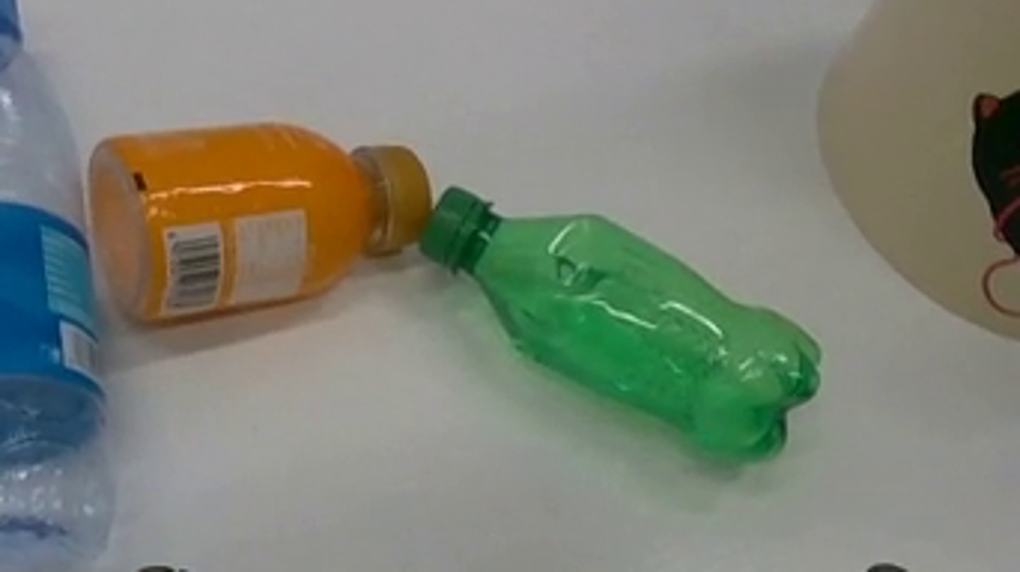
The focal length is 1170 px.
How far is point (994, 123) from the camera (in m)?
0.473
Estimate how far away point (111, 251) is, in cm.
40.6
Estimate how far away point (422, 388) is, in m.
0.451
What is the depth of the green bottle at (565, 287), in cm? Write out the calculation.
Real span ≈ 15.3 cm
Edge pixels: (434, 218), (792, 406)
Span in pixels = √((792 − 434)² + (406 − 218)²) = 404 px
Depth = focal length × real span / span in pixels = 1170 × 15.3 / 404 = 44.3 cm
